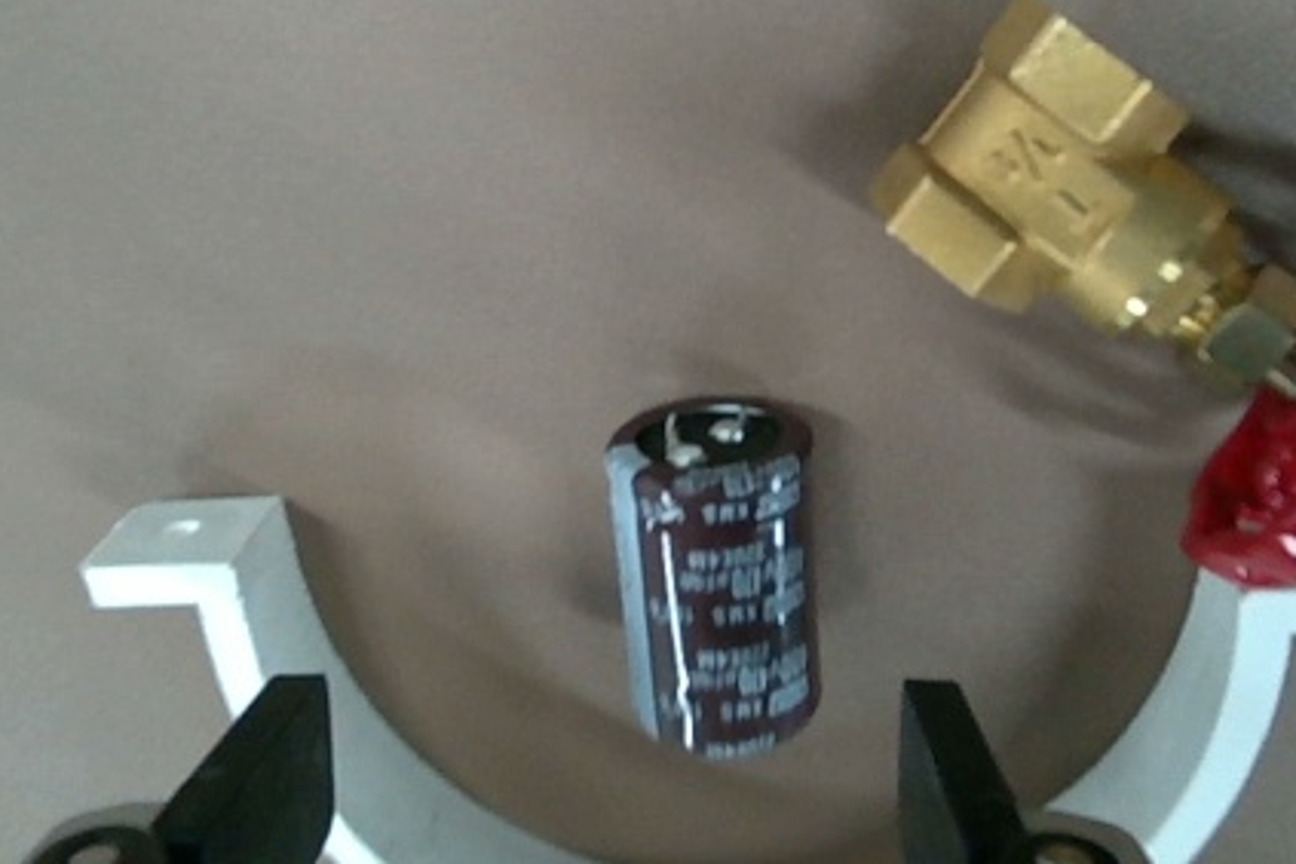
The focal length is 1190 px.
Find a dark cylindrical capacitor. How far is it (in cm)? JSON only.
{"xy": [709, 470], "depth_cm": 16.5}
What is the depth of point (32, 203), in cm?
19.1
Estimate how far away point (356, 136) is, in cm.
18.0
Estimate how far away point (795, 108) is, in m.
0.170
